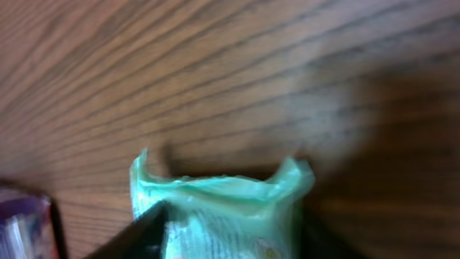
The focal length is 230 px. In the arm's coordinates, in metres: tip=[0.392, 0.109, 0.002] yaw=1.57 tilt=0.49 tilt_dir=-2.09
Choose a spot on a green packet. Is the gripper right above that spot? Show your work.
Green packet: at (232, 215)
Going straight down, the gripper lands at: (227, 214)
Error right in the image ≈ 0.005 m
Error up in the image ≈ 0.005 m
Image right, in the arm's axes = (cos(yaw), sin(yaw)) = (cos(1.57), sin(1.57)) = (0.001, 1.000)
Image up, in the arm's axes = (-sin(yaw), cos(yaw)) = (-1.000, 0.001)
Move = error right × image right + error up × image up = 0.005 × (0.001, 1.000) + 0.005 × (-1.000, 0.001) = (-0.005, 0.005) m
Goal = tip + move = (0.392, 0.109) + (-0.005, 0.005) = (0.387, 0.114) m
Distance to move = √((-0.005)² + 0.005²) = 0.007 m
Lined up (within 0.02 m)? 0.007 < 0.02, so yes
